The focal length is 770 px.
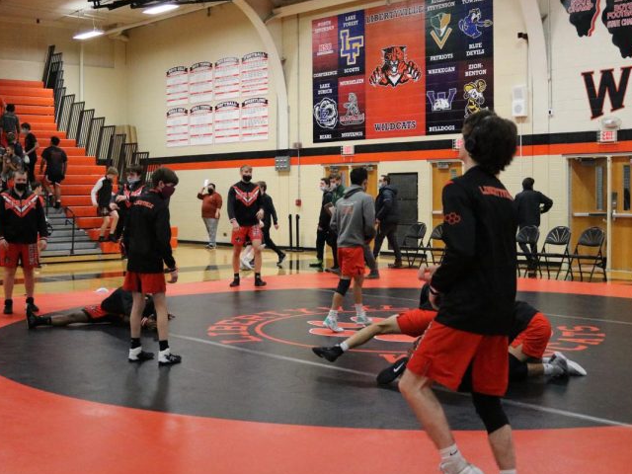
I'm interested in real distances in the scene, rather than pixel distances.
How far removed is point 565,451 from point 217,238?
61.6ft

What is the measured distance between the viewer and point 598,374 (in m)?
6.32

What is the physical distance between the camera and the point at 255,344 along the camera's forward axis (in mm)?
7555

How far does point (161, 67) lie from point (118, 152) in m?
3.26

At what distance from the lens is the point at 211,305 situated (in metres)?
10.1

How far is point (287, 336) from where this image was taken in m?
7.97

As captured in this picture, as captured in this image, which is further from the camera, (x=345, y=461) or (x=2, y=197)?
(x=2, y=197)

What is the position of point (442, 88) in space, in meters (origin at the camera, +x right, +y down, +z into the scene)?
(2.81, -3.30, 17.12)

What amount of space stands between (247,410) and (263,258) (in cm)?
1301

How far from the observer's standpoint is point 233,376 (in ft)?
20.4

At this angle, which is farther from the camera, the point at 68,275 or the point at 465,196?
the point at 68,275

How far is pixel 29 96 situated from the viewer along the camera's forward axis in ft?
79.0

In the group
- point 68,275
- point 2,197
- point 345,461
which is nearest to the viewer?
point 345,461

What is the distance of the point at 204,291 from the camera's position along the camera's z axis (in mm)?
11615

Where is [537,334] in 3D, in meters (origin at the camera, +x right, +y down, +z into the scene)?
(1.68, 0.74, 5.90)

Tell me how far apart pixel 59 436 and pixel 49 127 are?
66.5 feet

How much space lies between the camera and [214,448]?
4.40 meters

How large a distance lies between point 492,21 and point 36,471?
1445 centimetres

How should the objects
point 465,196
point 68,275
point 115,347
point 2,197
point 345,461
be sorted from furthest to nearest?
point 68,275
point 2,197
point 115,347
point 345,461
point 465,196

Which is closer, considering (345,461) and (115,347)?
(345,461)

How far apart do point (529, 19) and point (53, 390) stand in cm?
1262

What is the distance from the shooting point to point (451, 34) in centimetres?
1692

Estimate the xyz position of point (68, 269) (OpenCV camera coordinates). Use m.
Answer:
(-4.97, 0.65, 15.14)
